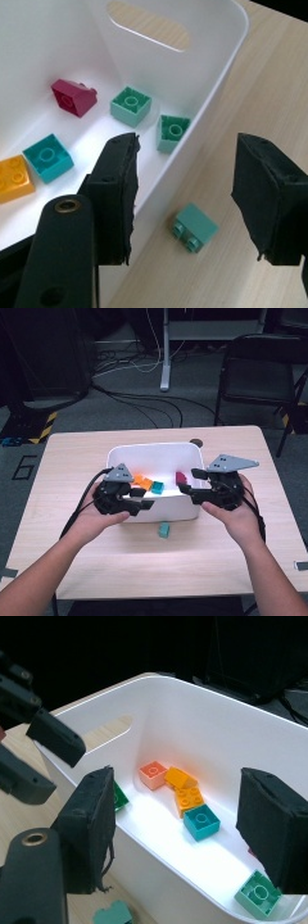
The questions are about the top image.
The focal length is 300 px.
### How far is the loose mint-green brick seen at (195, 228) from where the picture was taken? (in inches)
Roughly 9.3 inches from the viewpoint.

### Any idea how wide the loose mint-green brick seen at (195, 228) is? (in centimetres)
Just about 3.2 centimetres.

